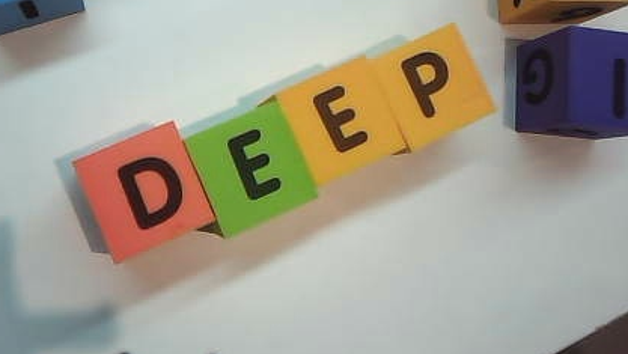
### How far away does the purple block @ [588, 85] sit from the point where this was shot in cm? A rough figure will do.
Around 35 cm

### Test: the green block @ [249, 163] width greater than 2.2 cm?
Yep

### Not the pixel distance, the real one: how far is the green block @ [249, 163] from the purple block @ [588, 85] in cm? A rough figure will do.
Around 18 cm

